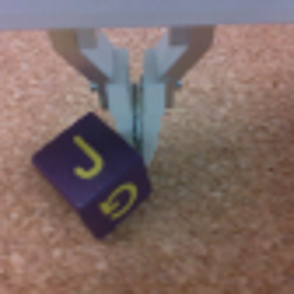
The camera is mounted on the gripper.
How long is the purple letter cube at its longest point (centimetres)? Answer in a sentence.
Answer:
The longest measurement of the purple letter cube is around 4.4 centimeters.
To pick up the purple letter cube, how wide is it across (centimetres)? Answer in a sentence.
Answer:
Side to side, the width of the purple letter cube is about 3.0 centimeters.
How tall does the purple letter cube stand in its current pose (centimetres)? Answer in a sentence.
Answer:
As it sits, the purple letter cube is 4.1 centimeters tall.
